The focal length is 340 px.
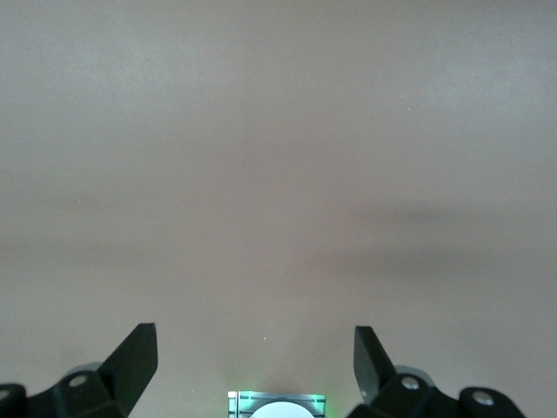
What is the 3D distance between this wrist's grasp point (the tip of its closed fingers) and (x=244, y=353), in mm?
533

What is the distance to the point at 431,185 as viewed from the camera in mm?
562

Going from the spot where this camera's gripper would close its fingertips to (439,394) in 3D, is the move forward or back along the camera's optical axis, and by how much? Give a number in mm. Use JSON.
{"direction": "back", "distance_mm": 57}

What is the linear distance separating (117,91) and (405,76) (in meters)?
0.455

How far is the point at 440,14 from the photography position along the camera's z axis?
0.500 m

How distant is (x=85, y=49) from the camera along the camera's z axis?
0.518 metres

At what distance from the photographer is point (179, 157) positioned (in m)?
0.557

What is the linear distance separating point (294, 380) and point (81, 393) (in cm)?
63.4

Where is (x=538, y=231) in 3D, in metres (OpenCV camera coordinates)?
(0.446, 0.036, 0.578)

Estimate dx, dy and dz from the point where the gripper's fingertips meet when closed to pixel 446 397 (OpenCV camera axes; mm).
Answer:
(63, -1, -58)

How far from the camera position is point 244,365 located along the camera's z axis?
0.654 metres

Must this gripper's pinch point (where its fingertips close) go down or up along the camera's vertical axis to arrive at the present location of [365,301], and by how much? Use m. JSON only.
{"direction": "down", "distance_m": 0.108}

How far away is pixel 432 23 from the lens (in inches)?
19.80

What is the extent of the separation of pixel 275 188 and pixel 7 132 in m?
0.452

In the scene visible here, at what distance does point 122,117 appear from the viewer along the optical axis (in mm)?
543

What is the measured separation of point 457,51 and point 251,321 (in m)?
0.570

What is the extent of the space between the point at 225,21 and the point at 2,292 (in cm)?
63.0

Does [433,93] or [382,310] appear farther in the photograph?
[382,310]

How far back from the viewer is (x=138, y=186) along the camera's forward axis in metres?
0.570

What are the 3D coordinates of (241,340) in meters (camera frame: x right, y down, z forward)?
(-0.075, 0.249, 0.641)

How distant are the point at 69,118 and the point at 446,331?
2.490 feet

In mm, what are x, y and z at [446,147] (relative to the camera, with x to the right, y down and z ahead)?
(270, -102, 547)

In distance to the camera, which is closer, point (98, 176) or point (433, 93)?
point (433, 93)

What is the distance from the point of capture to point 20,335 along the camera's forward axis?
0.645 metres
